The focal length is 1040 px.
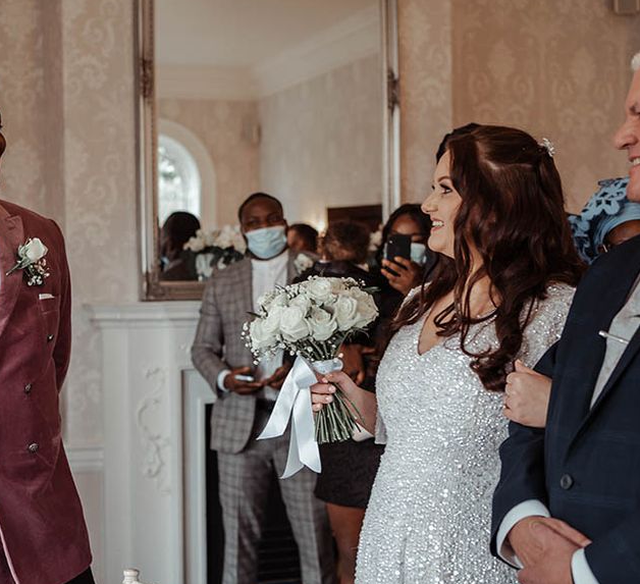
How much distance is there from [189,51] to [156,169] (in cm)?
51

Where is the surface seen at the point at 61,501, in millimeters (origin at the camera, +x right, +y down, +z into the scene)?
(-559, 454, 2230)

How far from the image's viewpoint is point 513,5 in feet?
16.9

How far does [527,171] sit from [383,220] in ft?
8.20

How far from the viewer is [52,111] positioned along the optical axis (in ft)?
14.1

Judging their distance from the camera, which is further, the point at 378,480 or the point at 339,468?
the point at 339,468

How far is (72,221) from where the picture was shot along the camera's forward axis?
13.7 feet

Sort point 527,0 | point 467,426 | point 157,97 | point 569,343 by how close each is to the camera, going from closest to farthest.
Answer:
point 569,343, point 467,426, point 157,97, point 527,0

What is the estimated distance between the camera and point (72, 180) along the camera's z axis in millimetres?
4168

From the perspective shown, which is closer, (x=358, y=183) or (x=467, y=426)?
(x=467, y=426)

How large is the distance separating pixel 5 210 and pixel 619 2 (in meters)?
3.90

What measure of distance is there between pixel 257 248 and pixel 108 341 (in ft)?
2.32

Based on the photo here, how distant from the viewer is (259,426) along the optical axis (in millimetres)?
4043

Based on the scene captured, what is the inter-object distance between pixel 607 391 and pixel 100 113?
10.2 feet

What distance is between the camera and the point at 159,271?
14.1 ft

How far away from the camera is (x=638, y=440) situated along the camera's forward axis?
4.88 feet

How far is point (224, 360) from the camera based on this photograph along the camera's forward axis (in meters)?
4.11

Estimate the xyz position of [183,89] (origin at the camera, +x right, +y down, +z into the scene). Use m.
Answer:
(-0.57, -0.84, 4.33)

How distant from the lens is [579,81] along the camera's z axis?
526 centimetres

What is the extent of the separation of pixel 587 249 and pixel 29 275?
1498 millimetres

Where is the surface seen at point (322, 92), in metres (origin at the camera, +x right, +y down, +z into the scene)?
(0.01, -0.87, 4.53)

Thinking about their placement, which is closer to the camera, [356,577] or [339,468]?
[356,577]

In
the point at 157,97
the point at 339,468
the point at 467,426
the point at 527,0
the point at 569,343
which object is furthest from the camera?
the point at 527,0
